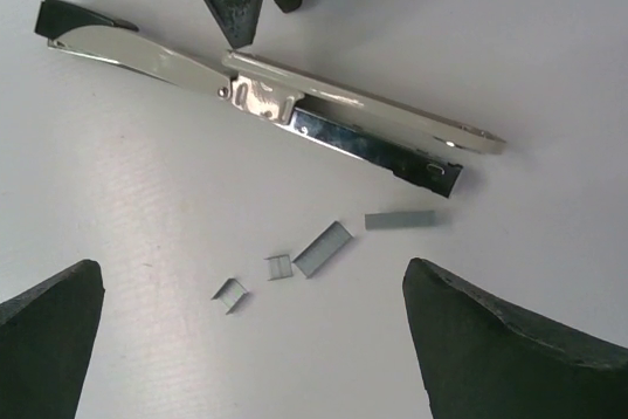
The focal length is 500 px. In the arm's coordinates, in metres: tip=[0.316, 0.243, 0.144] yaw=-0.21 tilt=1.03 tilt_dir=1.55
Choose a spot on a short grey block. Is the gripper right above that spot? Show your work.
Short grey block: pixel (404, 219)
Where the gripper would land: (324, 270)
Error right in the picture ≈ 0.042 m
Error up in the picture ≈ 0.027 m
Picture right, in the arm's axes = (cos(yaw), sin(yaw)) = (cos(-0.21), sin(-0.21)) = (0.978, -0.208)
Picture up, in the arm's axes = (-sin(yaw), cos(yaw)) = (0.208, 0.978)
Move = error right × picture right + error up × picture up = 0.042 × (0.978, -0.208) + 0.027 × (0.208, 0.978) = (0.047, 0.018) m
New position = tip + move = (0.316, 0.243) + (0.047, 0.018) = (0.363, 0.261) m
Distance to move = √(0.047² + 0.018²) = 0.050 m
Lined up (within 0.02 m)? 0.050 ≥ 0.02, so no
